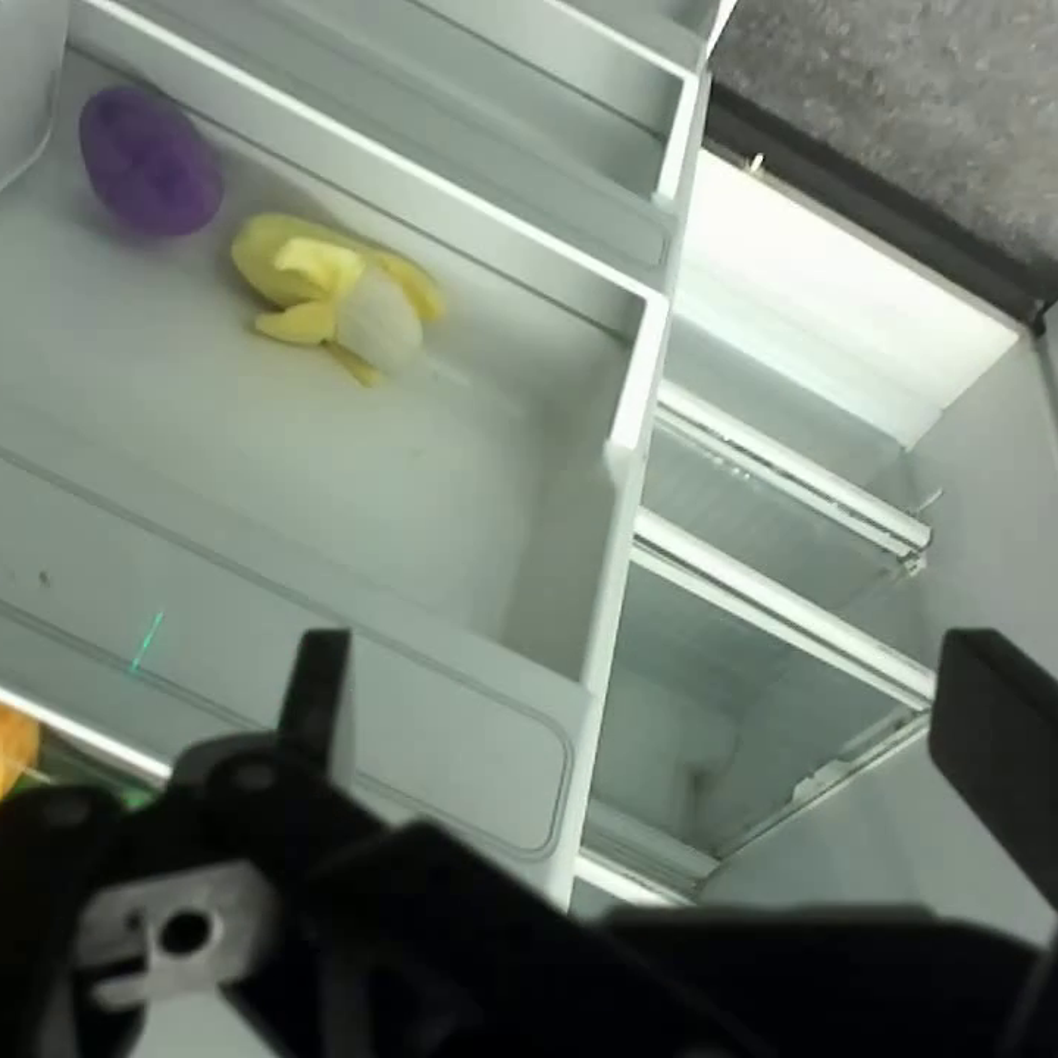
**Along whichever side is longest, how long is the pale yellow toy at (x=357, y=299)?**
Roughly 12.3 cm.

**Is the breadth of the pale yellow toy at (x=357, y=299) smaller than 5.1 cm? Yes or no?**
No.

